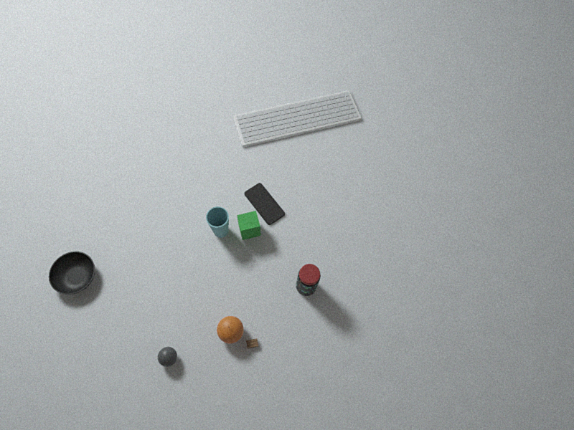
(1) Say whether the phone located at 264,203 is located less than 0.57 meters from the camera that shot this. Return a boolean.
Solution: false
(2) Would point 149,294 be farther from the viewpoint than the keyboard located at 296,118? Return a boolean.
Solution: false
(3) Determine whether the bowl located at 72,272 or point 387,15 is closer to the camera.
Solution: the bowl located at 72,272
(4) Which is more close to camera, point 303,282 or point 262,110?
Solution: point 303,282
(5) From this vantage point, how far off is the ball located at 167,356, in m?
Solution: 1.18 meters
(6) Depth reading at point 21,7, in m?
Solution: 1.72 meters
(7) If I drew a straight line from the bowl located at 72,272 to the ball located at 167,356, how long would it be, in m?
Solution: 0.40 meters
